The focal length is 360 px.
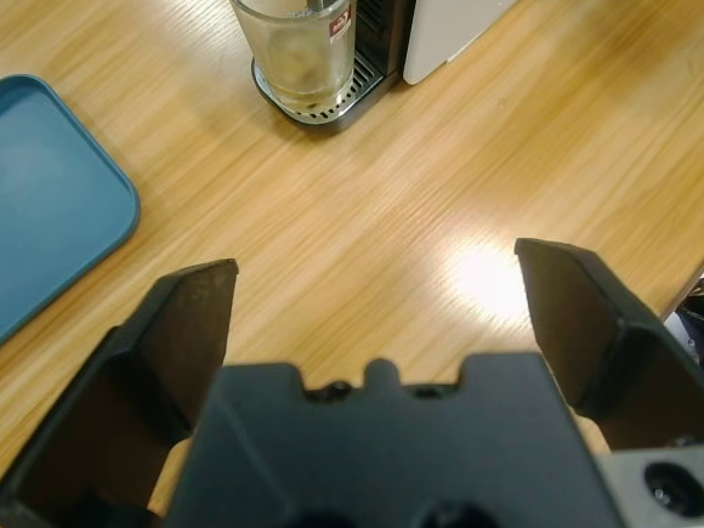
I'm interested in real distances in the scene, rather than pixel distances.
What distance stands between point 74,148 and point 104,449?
0.305m

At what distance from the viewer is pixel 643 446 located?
0.220ft

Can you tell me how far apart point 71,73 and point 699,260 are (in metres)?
0.533

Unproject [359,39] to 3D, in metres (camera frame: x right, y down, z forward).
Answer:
(0.006, -0.164, 0.274)

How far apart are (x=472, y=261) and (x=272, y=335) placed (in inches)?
6.42

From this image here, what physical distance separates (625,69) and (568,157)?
4.11 inches

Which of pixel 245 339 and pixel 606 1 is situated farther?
pixel 606 1

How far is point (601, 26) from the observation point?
1.050ft

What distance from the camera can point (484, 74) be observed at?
1.014 feet

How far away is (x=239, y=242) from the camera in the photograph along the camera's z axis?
0.921 ft

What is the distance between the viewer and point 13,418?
0.255m

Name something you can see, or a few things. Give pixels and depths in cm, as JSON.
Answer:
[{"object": "teal tray", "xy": [34, 191], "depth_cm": 28.5}, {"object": "drip tray", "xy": [340, 108], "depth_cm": 27.4}]

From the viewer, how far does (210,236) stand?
28.1 centimetres

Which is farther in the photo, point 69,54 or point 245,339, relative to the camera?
point 69,54

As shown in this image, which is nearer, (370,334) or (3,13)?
(370,334)

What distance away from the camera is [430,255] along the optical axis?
279mm

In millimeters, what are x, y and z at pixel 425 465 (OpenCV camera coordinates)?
(9, 25, 42)

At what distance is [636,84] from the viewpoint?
12.17 inches
